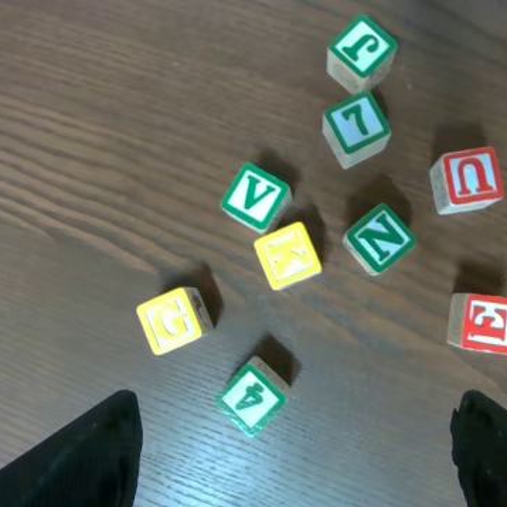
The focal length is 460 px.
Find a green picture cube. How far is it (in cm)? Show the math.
Location: (380, 240)
Endpoints: (357, 258), (401, 220)
Span in the image = √((401 − 357)² + (258 − 220)²) = 58 px
Real span ≈ 3.3 cm
Distance from the camera = focal length × real span / span in the image = 460 × 3.3 / 58 = 26.2 cm
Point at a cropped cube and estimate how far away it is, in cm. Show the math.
Location: (364, 47)
Endpoints: (337, 80), (385, 32)
Span in the image = √((385 − 337)² + (80 − 32)²) = 68 px
Real span ≈ 3.8 cm
Distance from the camera = focal length × real span / span in the image = 460 × 3.8 / 68 = 25.7 cm
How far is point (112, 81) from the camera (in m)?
0.305
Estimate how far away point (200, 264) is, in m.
0.290
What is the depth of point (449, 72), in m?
0.292
